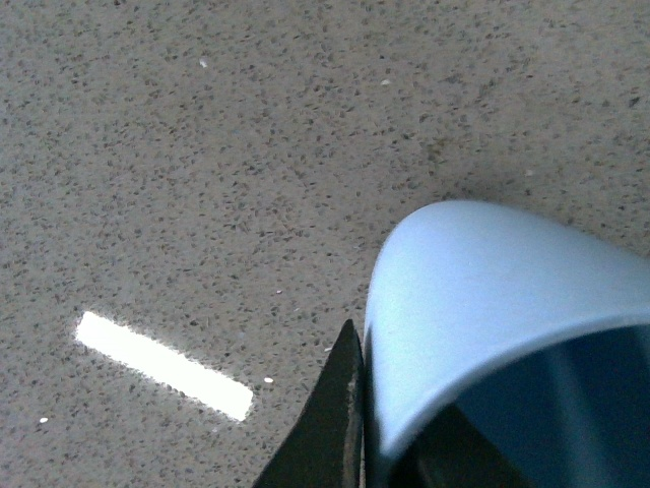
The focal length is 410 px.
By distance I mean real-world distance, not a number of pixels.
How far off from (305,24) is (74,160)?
0.128 m

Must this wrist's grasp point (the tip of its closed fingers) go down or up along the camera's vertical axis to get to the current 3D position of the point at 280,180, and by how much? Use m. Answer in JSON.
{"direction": "up", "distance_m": 0.052}

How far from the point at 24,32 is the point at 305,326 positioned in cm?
20.0

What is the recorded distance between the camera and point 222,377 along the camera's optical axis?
0.622 feet

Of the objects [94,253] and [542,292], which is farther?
[94,253]

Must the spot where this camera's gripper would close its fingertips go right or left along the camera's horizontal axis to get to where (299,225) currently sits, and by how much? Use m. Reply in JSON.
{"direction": "left", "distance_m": 0.020}

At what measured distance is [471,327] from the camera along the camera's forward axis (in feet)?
0.220

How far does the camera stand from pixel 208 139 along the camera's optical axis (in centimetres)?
18.6

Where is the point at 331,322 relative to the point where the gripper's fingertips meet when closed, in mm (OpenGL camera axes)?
(-6, -11, -78)

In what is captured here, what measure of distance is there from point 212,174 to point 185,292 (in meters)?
0.057

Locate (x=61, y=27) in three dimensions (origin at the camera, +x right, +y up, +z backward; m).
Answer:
(-0.128, 0.108, -0.196)

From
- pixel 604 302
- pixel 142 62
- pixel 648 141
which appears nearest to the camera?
pixel 604 302

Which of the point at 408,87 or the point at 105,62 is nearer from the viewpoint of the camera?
the point at 408,87

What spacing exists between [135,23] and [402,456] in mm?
214

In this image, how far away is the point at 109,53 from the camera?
19.2 cm

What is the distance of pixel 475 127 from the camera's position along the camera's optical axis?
0.166m

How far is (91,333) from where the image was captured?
0.659ft

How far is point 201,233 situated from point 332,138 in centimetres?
7.4

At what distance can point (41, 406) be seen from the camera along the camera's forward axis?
0.685 ft

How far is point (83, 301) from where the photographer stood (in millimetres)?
201

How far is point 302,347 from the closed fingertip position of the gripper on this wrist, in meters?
0.086

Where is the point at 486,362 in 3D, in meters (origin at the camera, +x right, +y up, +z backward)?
(0.024, -0.017, -0.060)

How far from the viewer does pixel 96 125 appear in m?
0.195

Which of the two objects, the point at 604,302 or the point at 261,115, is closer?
the point at 604,302

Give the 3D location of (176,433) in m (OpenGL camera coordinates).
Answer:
(-0.072, -0.089, -0.195)

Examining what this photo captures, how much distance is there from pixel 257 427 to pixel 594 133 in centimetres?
19.0

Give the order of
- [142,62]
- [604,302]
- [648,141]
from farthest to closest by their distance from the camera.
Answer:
[142,62] > [648,141] > [604,302]
